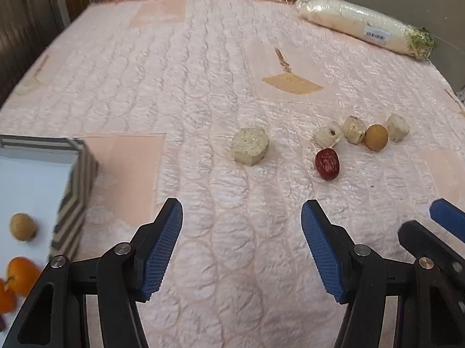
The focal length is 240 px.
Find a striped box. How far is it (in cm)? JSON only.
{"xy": [81, 181], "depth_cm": 14.6}
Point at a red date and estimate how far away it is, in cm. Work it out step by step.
Pixel: (327, 164)
Edges: (322, 149), (332, 180)
Size in pixels = √((332 - 322)² + (180 - 149)²) = 33 px
Physical size ≈ 2.8 cm
Distance from the camera = focal length × physical size / size in pixels = 240 × 2.8 / 33 = 20.4 cm
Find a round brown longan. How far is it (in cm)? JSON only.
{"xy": [376, 137], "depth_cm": 20.8}
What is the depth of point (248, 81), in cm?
26.5
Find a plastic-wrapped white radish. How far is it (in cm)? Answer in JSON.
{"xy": [364, 23], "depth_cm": 34.9}
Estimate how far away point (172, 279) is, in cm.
13.5
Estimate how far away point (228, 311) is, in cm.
12.5
